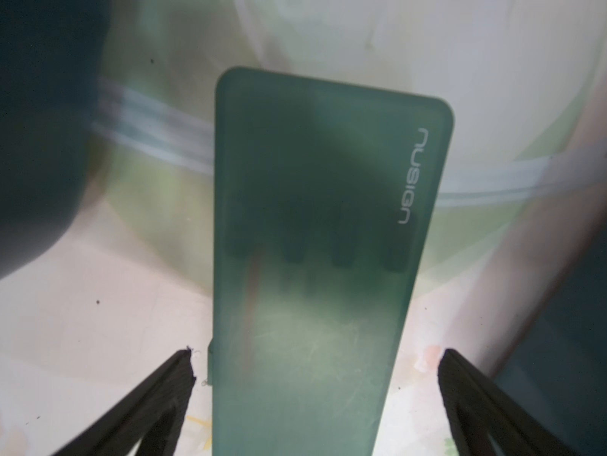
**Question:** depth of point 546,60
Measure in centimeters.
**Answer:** approximately 8.8 cm

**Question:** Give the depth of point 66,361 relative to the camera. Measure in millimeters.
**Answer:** approximately 129 mm

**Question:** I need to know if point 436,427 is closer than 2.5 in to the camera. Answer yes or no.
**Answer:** no

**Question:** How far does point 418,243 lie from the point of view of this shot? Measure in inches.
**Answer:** approximately 3.2 in

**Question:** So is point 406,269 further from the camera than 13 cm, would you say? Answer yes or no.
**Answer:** no

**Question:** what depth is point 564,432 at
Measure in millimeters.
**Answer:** approximately 84 mm

